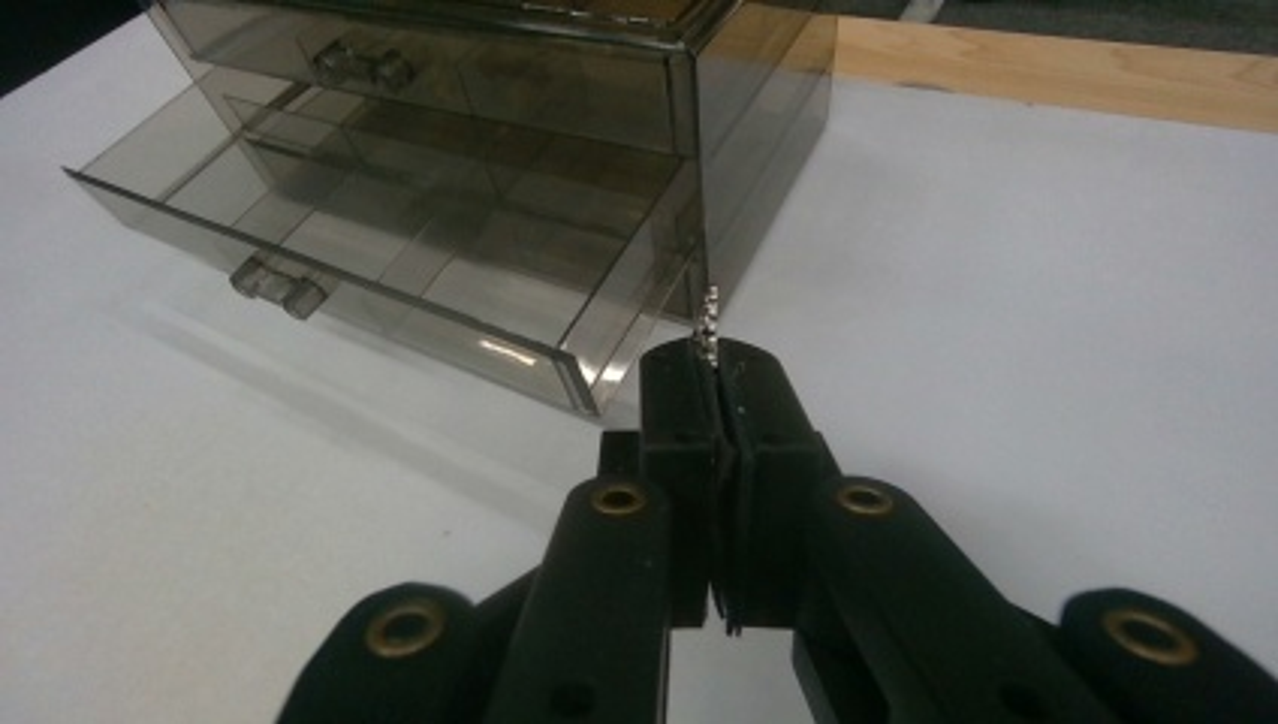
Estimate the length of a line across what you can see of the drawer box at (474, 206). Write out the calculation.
True span: about 25.2 cm
Endpoints: (107, 206), (776, 206)
Apparent span = 776 - 107 = 669 px
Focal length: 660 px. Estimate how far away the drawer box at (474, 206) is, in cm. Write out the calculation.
Distance from the camera = focal length * true span / apparent span = 660 * 25.2 / 669 = 24.9 cm
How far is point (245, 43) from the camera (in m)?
0.24
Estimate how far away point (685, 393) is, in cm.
8.9
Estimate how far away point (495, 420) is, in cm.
22.7
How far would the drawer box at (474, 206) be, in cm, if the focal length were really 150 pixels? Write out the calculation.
Distance from the camera = focal length * true span / apparent span = 150 * 25.2 / 669 = 5.7 cm
